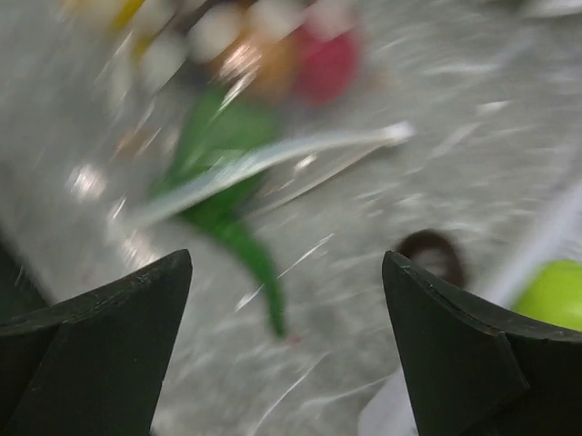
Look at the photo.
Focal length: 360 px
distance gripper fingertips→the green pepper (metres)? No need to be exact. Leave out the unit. 0.13
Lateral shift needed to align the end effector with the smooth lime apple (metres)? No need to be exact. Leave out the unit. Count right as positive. 0.20
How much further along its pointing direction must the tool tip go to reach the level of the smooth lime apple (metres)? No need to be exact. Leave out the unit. 0.04
